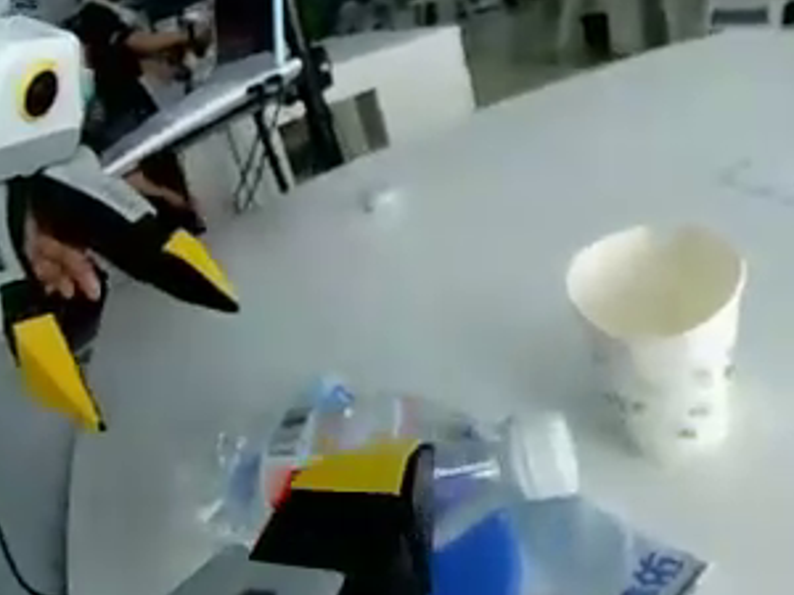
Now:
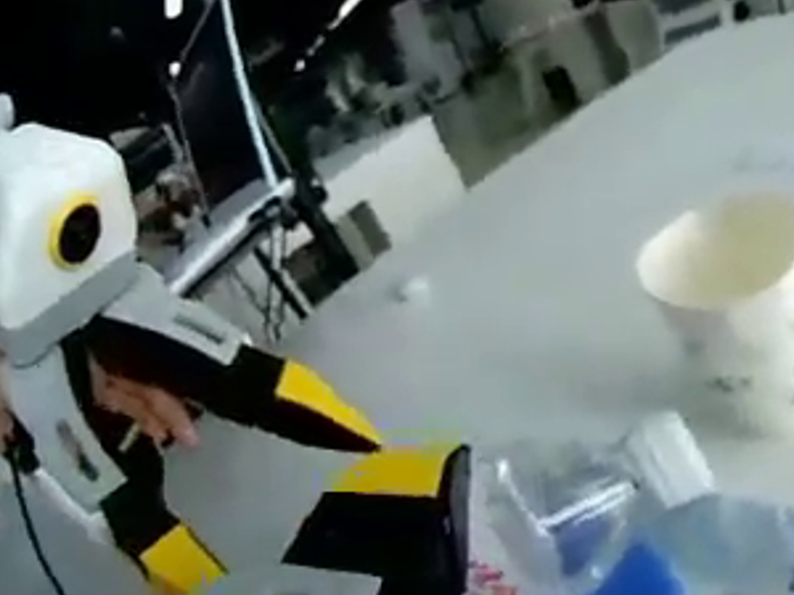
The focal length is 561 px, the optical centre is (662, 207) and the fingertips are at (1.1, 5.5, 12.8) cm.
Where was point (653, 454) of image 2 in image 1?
[525, 452]
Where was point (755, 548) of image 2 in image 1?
[598, 560]
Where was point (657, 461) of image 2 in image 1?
[527, 459]
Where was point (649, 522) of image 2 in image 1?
[510, 504]
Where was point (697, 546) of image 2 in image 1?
[548, 538]
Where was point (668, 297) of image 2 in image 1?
[586, 310]
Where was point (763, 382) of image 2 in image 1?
[654, 411]
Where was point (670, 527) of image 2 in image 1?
[530, 514]
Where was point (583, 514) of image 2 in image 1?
[449, 477]
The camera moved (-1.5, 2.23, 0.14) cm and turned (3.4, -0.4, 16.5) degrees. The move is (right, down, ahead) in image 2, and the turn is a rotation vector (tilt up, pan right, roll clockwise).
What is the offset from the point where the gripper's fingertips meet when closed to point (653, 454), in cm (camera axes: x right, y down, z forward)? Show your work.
Same point in image 1: (525, 452)
Lens distortion: too large to triangulate
Depth: about 16.4 cm
Right of the camera: about -0.3 cm
Down from the camera: about 7.8 cm
Offset = (right, down, depth) - fingertips = (-0.3, 7.8, 16.4) - (1.1, 5.5, 12.8) = (-1.4, 2.3, 3.6) cm
Between the fingers? no
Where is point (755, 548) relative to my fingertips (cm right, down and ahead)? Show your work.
Same point in image 1: (598, 560)
Lens distortion: too large to triangulate
Depth: about 16.2 cm
Right of the camera: about 3.1 cm
Down from the camera: about 11.5 cm
Offset = (right, down, depth) - fingertips = (3.1, 11.5, 16.2) - (1.1, 5.5, 12.8) = (2.0, 6.0, 3.4) cm
Between the fingers? no
